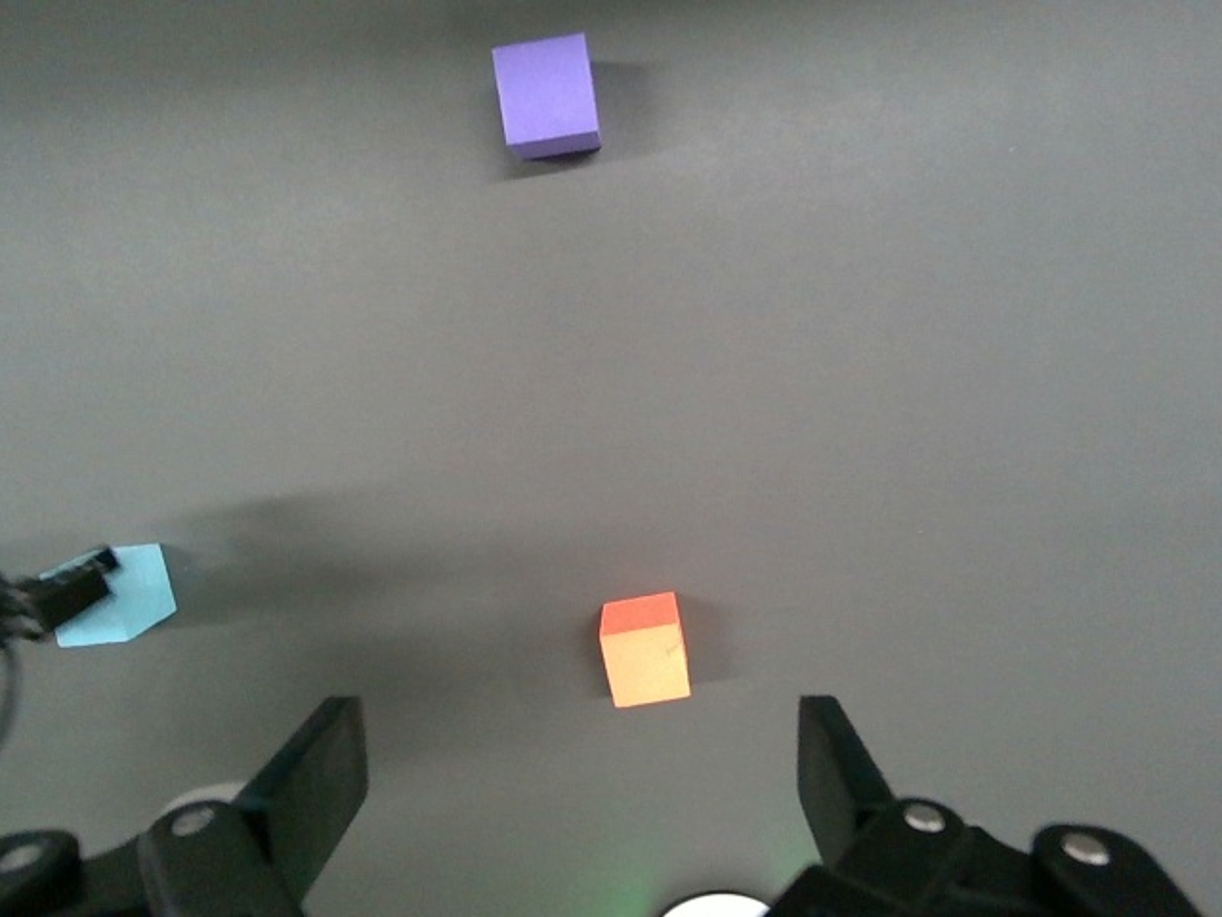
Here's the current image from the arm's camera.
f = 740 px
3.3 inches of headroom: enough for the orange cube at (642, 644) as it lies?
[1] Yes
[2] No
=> [1] Yes
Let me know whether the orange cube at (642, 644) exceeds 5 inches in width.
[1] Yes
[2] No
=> [2] No
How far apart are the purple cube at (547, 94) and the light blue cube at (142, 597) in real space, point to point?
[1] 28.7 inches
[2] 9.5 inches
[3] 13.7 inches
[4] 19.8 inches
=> [4] 19.8 inches
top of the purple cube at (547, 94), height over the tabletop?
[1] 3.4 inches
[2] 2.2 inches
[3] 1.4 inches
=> [2] 2.2 inches
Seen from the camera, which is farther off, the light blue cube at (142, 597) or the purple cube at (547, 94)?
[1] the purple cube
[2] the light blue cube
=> [2] the light blue cube
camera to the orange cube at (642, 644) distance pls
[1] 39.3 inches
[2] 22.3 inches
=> [2] 22.3 inches
